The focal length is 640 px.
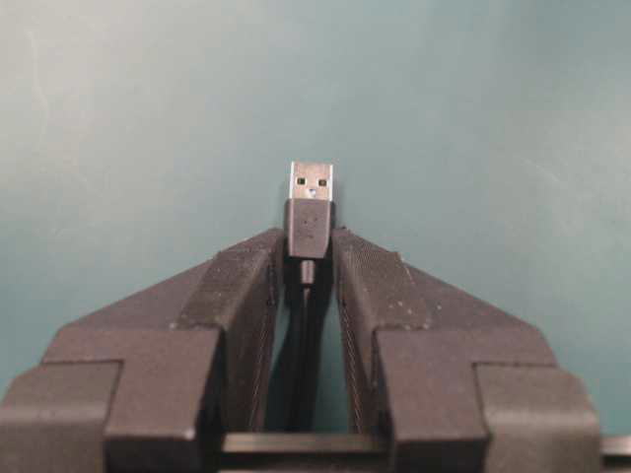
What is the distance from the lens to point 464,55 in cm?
18.8

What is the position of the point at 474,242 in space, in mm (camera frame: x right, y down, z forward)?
(41, 0, 162)

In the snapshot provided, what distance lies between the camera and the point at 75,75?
0.599 ft

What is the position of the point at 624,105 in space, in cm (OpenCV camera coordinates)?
(8.9, -4.0, 18.2)

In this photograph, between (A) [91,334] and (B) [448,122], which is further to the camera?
(B) [448,122]

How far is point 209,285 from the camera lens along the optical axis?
0.107 m

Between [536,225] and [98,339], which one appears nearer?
[98,339]

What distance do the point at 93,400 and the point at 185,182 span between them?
105 millimetres

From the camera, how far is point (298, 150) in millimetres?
173

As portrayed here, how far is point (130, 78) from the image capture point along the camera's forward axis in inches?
7.19

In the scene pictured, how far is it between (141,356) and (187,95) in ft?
0.387

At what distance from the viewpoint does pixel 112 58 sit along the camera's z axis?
185mm

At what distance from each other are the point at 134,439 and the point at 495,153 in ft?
0.443

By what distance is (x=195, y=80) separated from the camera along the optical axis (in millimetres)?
184

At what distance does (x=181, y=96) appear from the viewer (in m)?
0.182

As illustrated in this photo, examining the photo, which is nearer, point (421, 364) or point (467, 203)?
point (421, 364)

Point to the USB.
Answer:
[311, 202]

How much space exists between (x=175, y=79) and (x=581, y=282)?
12.3cm
